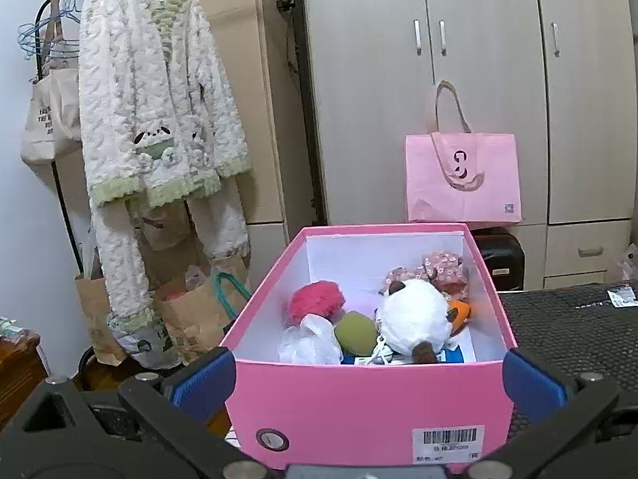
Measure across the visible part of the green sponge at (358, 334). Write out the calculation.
Physical span ≈ 4.1 cm
Endpoints: (335, 334), (376, 334)
Apparent span = 376 − 335 = 41 px
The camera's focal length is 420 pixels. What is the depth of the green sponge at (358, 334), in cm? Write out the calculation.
Depth = focal length × physical span / apparent span = 420 × 4.1 / 41 = 42.0 cm
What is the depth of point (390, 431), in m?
0.264
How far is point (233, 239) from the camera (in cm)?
135.5
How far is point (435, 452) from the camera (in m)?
0.268
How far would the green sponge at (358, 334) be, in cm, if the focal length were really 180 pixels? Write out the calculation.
Depth = focal length × physical span / apparent span = 180 × 4.1 / 41 = 18.0 cm
